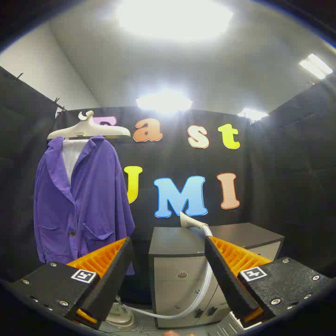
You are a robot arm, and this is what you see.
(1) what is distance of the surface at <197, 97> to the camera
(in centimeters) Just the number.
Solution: 299.2
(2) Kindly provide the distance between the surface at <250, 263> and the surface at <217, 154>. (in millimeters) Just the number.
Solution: 1113
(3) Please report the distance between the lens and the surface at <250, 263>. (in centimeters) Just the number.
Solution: 7.5
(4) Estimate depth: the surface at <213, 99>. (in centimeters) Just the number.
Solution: 298.8
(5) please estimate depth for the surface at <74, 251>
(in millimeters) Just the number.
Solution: 347
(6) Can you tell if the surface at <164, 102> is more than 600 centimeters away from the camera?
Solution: no
